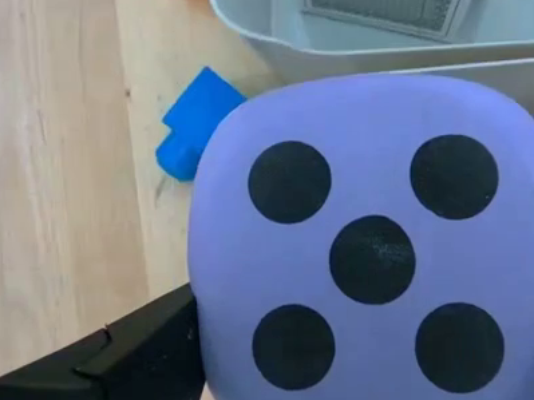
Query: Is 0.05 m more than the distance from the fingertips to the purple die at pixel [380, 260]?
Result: Yes
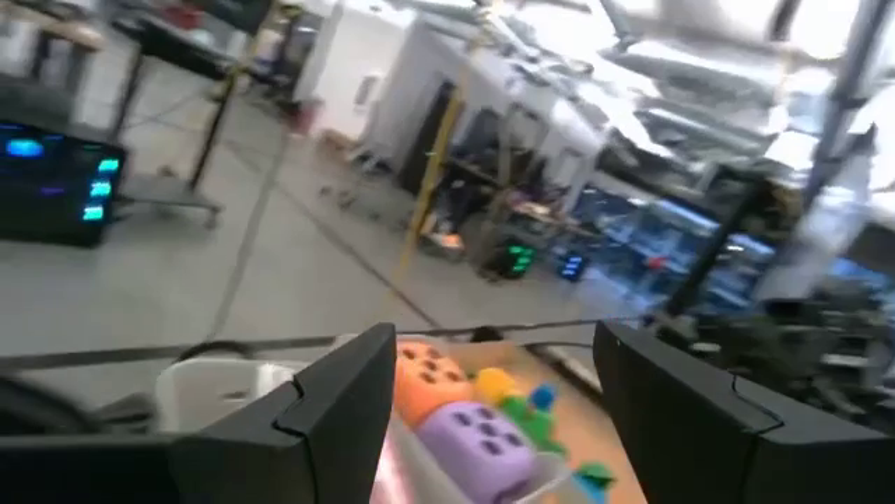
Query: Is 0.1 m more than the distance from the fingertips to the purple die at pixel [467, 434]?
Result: No
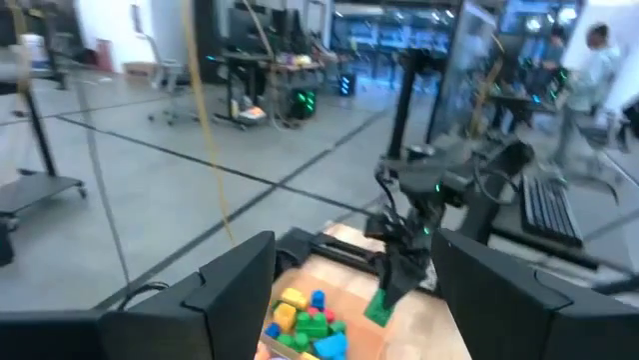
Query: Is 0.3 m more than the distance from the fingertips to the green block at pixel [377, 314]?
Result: No
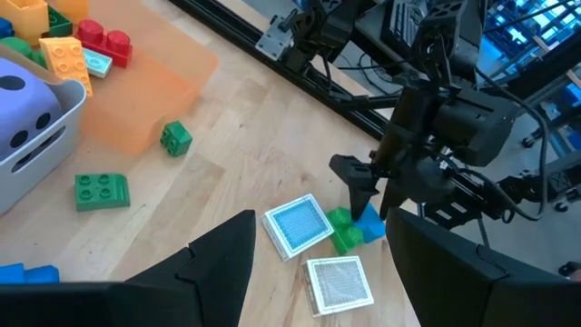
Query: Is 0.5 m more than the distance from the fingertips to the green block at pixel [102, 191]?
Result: Yes
